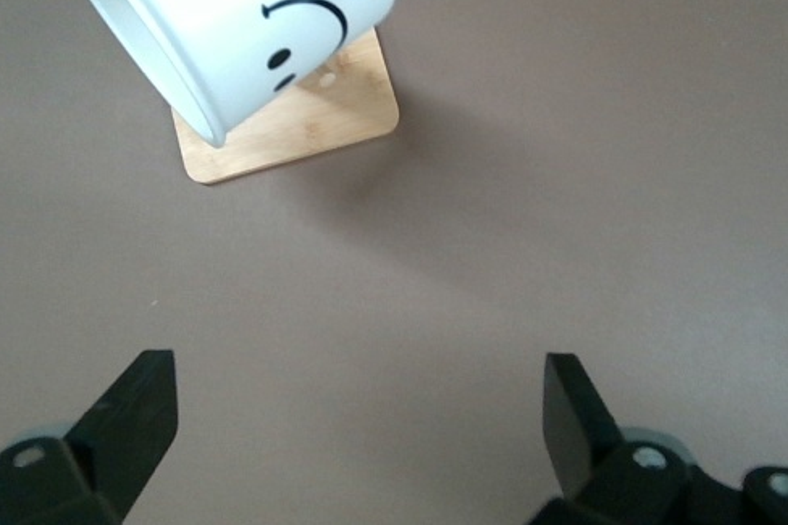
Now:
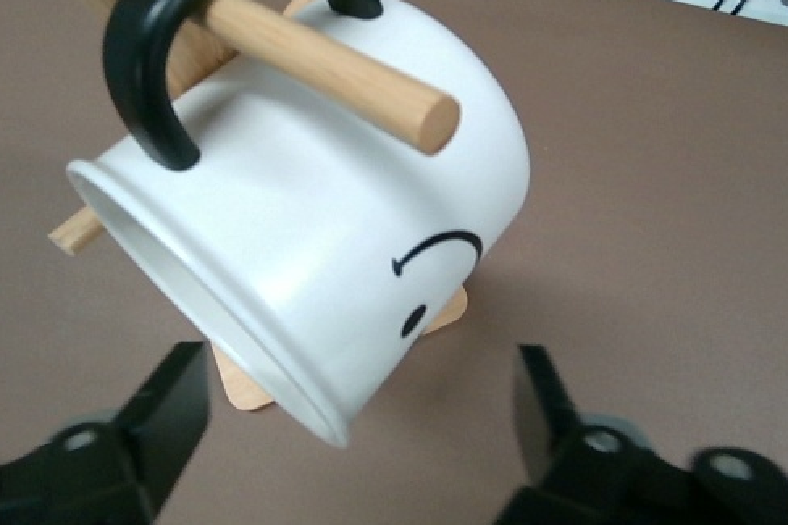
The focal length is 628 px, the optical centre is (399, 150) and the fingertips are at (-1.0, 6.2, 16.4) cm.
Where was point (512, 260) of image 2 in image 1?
[443, 89]
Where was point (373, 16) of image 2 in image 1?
out of view
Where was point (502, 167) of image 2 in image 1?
out of view
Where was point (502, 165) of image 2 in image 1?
out of view
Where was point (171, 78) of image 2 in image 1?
out of view
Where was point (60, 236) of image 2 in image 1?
out of view
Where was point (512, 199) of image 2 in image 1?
out of view
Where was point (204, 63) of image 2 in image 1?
out of view
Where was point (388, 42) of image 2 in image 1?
out of view
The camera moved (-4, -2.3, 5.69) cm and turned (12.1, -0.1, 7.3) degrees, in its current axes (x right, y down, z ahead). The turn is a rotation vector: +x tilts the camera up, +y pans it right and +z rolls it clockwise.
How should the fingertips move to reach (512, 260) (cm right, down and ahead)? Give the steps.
Match in image 1: (443, 89)
Lens distortion: small
Corrected for the turn = (443, 89) rotated by (-12.1, 0.1, -7.3) degrees = (445, 217)
Disparity in x = 445 − 512 = -67 px
Pixels from centre = 445 − 399 = 46 px
Depth = (focal length × move right − pixels from centre × move ahead) / disparity = (628 × (-4) − 46 × 5.69) / (-67) = (-2512 − 261.74) / (-67) = -2773.74 / (-67) = 41.4 cm
Right of the camera = (x − centre x) × depth / focal length = (512 − 399) × 41.4 / 628 = 7.4 cm
Down from the camera = (y − centre y) × depth / focal length = (260 − 150) × 41.4 / 628 = 7.3 cm
Offset = (right, down, depth) − fingertips = (7.4, 7.3, 41.4) − (-1.0, 6.2, 16.4) = (8.4, 1.1, 25.0) cm
Is that point where the fingertips would close? no
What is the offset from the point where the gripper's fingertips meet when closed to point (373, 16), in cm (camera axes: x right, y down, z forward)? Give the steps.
Match in image 1: out of view, so can't triangulate
Depth by eye ≈ 15.0 cm
Right of the camera = (x − centre x) × depth / focal length = (373 − 399) × 15.0 / 628 = -0.6 cm
Down from the camera = (y − centre y) × depth / focal length = (16 − 150) × 15.0 / 628 = -3.2 cm
Offset = (right, down, depth) − fingertips = (-0.6, -3.2, 15.0) − (-1.0, 6.2, 16.4) = (0.4, -9.4, -1.4) cm
Is that point where the fingertips would close? no
